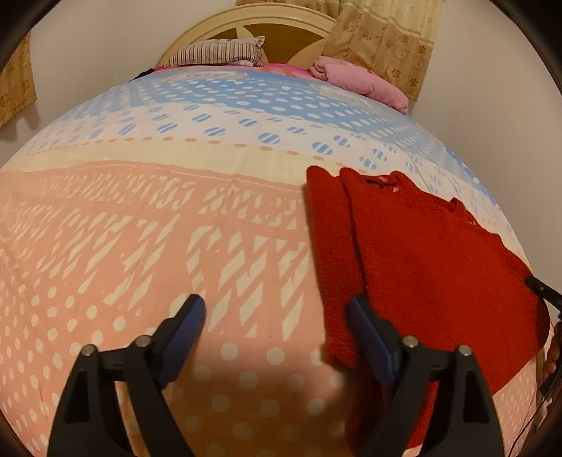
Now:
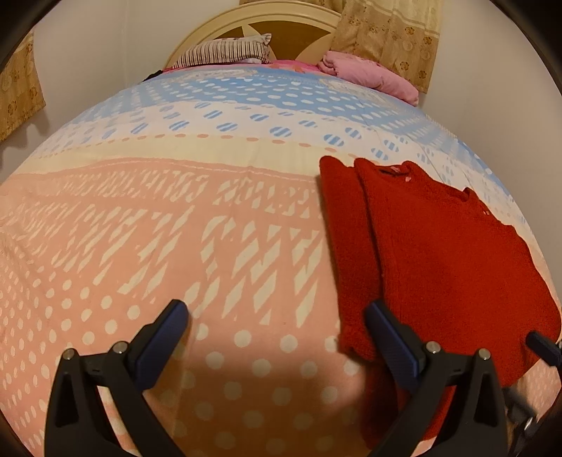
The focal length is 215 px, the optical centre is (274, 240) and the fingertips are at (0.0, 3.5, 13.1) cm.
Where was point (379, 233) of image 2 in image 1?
[364, 245]
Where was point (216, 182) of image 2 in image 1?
[202, 190]
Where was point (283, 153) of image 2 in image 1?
[271, 160]
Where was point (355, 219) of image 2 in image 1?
[340, 231]
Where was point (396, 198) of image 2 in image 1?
[382, 209]
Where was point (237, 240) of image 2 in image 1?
[224, 251]
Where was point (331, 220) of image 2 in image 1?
[316, 231]
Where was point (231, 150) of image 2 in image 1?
[218, 156]
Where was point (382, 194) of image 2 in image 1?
[368, 205]
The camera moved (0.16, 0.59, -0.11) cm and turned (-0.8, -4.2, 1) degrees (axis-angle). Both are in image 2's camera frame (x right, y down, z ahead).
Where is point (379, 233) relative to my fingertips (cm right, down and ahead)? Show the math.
In image 1: (364, 245)
Lens distortion: small
Corrected for the turn = (364, 245) rotated by (0.8, 4.2, -1) degrees = (383, 240)
Shift in y = 240 - 233 = 7 px, too small to triangulate
Depth ≈ 12.6 cm
Right of the camera ≈ 6.7 cm
Down from the camera ≈ -0.4 cm
Offset = (right, down, depth) - fingertips = (6.7, -0.4, 12.6) - (0.0, 3.5, 13.1) = (6.7, -3.9, -0.5) cm
If I closed now, would that point be between the fingertips? no
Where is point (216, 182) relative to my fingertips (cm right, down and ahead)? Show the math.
In image 1: (202, 190)
Lens distortion: small
Corrected for the turn = (202, 190) rotated by (0.8, 4.2, -1) degrees = (218, 189)
Shift in y = 189 - 182 = 7 px, too small to triangulate
Depth ≈ 18.4 cm
Right of the camera ≈ -5.3 cm
Down from the camera ≈ -5.2 cm
Offset = (right, down, depth) - fingertips = (-5.3, -5.2, 18.4) - (0.0, 3.5, 13.1) = (-5.3, -8.7, 5.3) cm
If I closed now, would that point be between the fingertips? no
